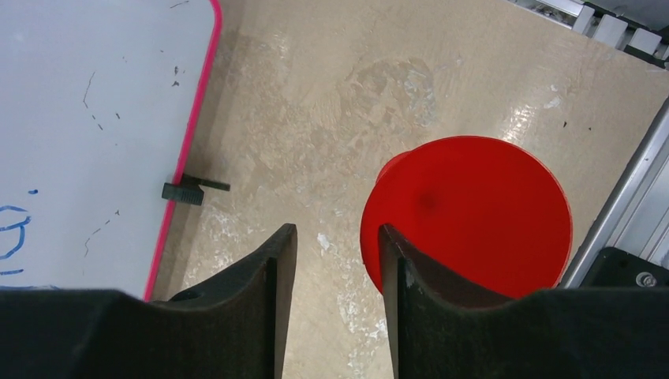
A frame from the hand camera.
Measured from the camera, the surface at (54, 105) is 0.22 m away.
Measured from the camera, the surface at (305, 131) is 0.30 m away.
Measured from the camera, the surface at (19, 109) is 0.21 m away.
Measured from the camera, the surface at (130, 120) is 0.25 m away.
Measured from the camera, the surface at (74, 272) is 0.26 m away.
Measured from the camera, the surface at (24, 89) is 0.21 m away.
